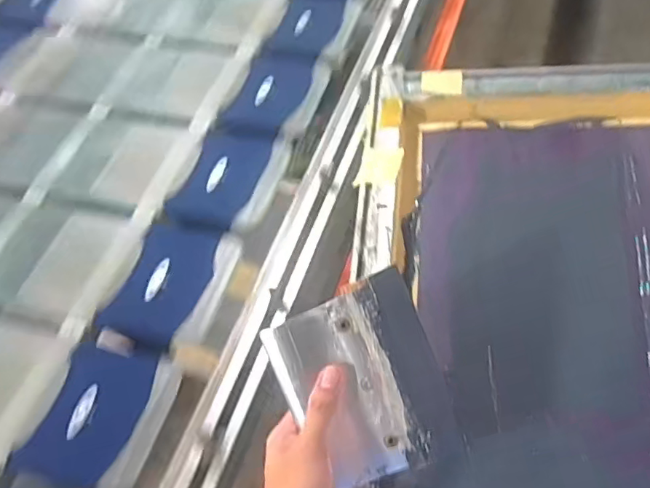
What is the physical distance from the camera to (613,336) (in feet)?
1.546

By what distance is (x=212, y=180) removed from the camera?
3.225ft

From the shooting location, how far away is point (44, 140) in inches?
45.36

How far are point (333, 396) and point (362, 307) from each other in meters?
0.070

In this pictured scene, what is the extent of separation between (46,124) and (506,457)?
1.092 m

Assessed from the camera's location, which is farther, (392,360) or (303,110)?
(303,110)

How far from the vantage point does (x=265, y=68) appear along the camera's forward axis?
1155 millimetres

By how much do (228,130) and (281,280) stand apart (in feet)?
1.242

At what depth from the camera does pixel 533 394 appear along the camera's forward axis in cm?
45.8

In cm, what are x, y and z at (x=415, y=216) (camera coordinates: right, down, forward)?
(10.1, -2.6, 58.0)

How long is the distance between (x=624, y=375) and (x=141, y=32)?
118.8cm

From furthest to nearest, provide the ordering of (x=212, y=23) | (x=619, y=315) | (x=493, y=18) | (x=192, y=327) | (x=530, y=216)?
(x=493, y=18) → (x=212, y=23) → (x=192, y=327) → (x=530, y=216) → (x=619, y=315)

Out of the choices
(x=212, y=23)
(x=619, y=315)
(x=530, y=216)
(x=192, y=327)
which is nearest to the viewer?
(x=619, y=315)

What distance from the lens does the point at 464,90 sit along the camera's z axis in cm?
63.5

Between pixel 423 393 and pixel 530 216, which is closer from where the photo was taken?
pixel 423 393

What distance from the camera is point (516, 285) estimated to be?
524 millimetres

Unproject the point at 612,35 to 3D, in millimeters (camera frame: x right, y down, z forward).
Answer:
(1104, -782, 2045)

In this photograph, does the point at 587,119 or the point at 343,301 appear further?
the point at 587,119

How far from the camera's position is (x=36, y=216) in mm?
993

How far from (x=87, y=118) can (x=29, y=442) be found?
25.19 inches

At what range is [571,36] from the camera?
6.787 feet

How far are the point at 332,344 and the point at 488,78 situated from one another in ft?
1.303

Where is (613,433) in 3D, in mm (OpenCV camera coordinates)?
(250, 163, 420)
